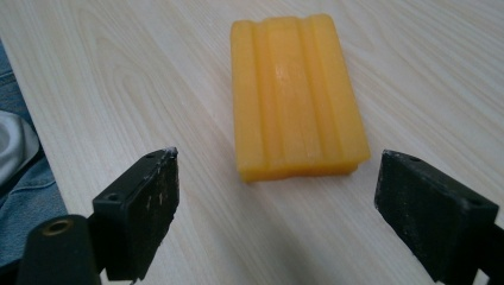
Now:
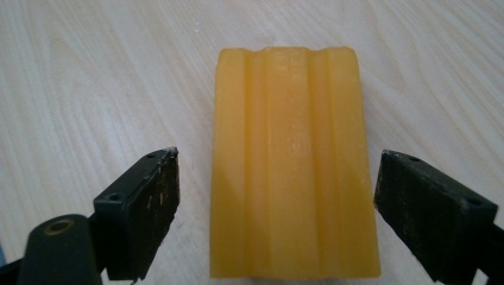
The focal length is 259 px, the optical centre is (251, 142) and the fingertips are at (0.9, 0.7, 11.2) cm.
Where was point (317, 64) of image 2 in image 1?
[305, 29]
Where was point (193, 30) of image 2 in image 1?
[207, 24]
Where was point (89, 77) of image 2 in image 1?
[128, 61]
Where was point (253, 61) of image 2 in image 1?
[257, 29]
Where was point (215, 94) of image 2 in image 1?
[231, 61]
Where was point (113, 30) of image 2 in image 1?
[145, 28]
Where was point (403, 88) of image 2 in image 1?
[373, 50]
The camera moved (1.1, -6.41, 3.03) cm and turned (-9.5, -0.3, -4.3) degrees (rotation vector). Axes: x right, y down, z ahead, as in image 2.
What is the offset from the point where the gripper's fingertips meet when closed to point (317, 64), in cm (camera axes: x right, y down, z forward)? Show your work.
Same point in image 1: (305, 29)
Lens distortion: small
Without the rotation = (305, 29) rotated by (9.5, 0.3, 4.3) degrees = (322, -22)
Shift in y = -22 - 64 = -86 px
Pixels from centre = -22 - 142 = -164 px
Depth = (focal length × move down - pixels from centre × move ahead) / shift = (259 × (-6.41) - (-164) × 3.03) / (-86) = (-1660.19 - (-496.92)) / (-86) = -1163.27 / (-86) = 13.5 cm
Right of the camera = (x - centre x) × depth / focal length = (317 - 251) × 13.5 / 259 = 3.4 cm
Down from the camera = (y - centre y) × depth / focal length = (64 - 142) × 13.5 / 259 = -4.1 cm
From the fingertips = (right, down, depth) - fingertips = (3.4, -4.1, 13.5) - (0.9, 0.7, 11.2) = (2.5, -4.8, 2.3) cm
Between the fingers? no
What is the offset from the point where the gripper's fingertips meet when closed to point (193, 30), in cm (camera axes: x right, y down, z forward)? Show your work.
Same point in image 1: (207, 24)
Lens distortion: small
Without the rotation = (207, 24) rotated by (9.5, 0.3, 4.3) degrees = (216, -36)
Shift in y = -36 - 30 = -66 px
Pixels from centre = -36 - 142 = -178 px
Depth = (focal length × move down - pixels from centre × move ahead) / shift = (259 × (-6.41) - (-178) × 3.03) / (-66) = (-1660.19 - (-539.34)) / (-66) = -1120.85 / (-66) = 17.0 cm
Right of the camera = (x - centre x) × depth / focal length = (193 - 251) × 17.0 / 259 = -3.8 cm
Down from the camera = (y - centre y) × depth / focal length = (30 - 142) × 17.0 / 259 = -7.4 cm
From the fingertips = (right, down, depth) - fingertips = (-3.8, -7.4, 17.0) - (0.9, 0.7, 11.2) = (-4.7, -8.1, 5.8) cm
Between the fingers? no
